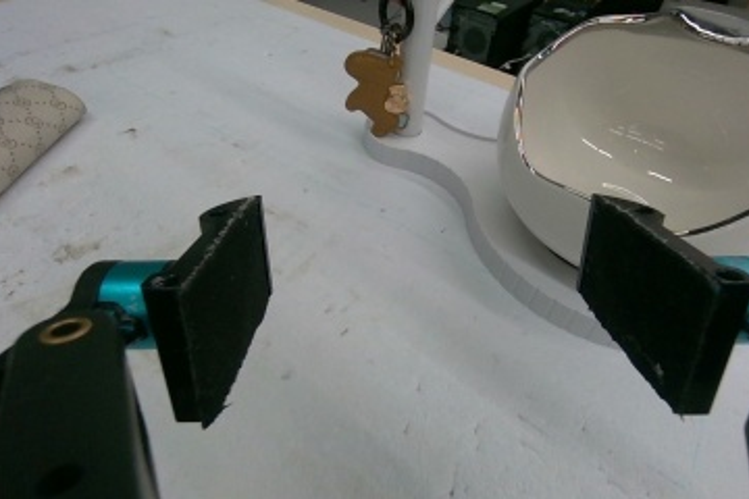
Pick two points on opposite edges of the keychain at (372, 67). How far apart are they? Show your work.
Actual span ~ 3.4 cm
Edges: (346, 66), (402, 69)
Apparent span = sqrt((402 - 346)**2 + (69 - 66)**2) = 56 px
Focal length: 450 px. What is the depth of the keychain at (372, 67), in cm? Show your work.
Distance = focal length * actual span / apparent span = 450 * 3.4 / 56 = 27.3 cm
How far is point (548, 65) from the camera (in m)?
0.227
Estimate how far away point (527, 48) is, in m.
1.612
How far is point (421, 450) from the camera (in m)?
0.171
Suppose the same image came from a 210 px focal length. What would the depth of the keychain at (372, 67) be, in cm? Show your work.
Distance = focal length * actual span / apparent span = 210 * 3.4 / 56 = 12.8 cm
